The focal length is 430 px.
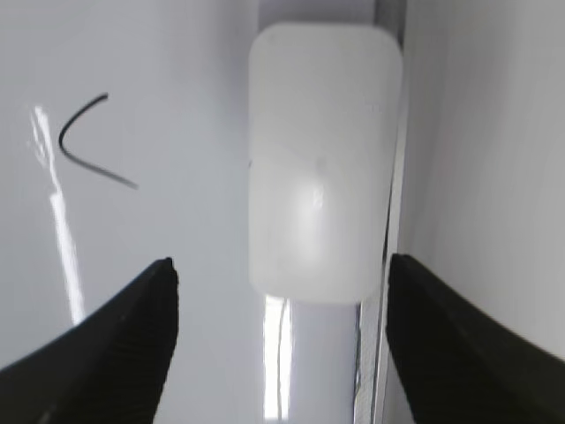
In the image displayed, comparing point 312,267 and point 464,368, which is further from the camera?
point 312,267

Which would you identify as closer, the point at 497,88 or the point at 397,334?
the point at 397,334

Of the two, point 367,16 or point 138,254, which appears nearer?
point 367,16

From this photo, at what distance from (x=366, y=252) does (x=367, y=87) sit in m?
0.084

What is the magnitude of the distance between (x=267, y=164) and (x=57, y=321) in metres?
0.161

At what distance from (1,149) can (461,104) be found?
23.4cm

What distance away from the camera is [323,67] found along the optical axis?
201mm

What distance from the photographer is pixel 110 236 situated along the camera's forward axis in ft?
0.785

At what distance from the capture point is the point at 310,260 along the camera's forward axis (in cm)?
23.3

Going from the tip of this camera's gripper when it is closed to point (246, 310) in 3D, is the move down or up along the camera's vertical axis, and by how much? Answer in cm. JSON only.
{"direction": "down", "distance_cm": 4.0}

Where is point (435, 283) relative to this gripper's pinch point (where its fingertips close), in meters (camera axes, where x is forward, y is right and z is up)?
(-0.022, 0.036, 0.006)

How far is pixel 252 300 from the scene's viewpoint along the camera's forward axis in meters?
0.246

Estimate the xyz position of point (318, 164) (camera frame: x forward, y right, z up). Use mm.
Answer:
(216, 17, 16)

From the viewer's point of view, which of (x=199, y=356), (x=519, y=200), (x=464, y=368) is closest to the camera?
(x=464, y=368)

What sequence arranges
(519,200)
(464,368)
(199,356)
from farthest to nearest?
(199,356) → (519,200) → (464,368)

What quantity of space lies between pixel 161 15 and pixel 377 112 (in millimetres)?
109

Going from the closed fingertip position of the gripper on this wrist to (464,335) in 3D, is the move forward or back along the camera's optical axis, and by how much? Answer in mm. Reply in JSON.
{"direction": "back", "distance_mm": 42}

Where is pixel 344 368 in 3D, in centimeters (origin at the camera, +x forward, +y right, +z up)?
(25.3, 3.5, -10.1)

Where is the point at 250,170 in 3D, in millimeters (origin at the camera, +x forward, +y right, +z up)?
(220, -17, 13)

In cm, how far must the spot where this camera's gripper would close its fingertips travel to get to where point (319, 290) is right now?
12.0

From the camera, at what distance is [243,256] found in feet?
0.778

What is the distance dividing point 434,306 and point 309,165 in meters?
0.134

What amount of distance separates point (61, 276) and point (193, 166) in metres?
0.106

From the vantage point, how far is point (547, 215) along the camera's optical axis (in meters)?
0.223

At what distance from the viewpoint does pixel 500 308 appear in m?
0.242

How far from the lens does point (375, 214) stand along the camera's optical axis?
220 millimetres

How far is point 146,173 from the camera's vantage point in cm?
22.6
